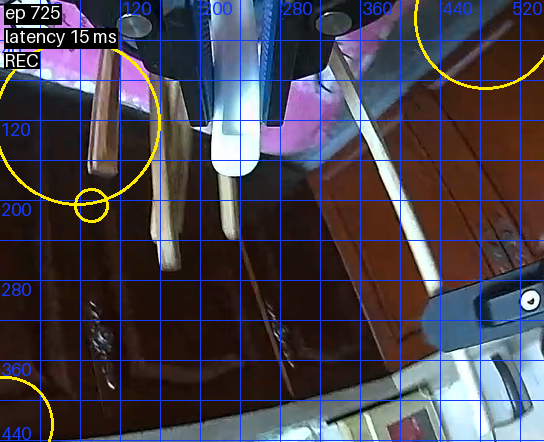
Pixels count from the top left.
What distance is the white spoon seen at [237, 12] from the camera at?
about 11.8 cm
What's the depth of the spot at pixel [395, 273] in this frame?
about 115.3 cm
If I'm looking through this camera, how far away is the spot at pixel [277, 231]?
about 114.0 cm
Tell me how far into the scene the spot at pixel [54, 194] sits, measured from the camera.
about 73.7 cm
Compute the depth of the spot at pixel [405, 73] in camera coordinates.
about 121.4 cm
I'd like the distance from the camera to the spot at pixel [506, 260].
about 94.8 cm
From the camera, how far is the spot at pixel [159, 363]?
about 69.4 cm
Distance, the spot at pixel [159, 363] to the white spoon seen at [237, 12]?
about 67.0 cm
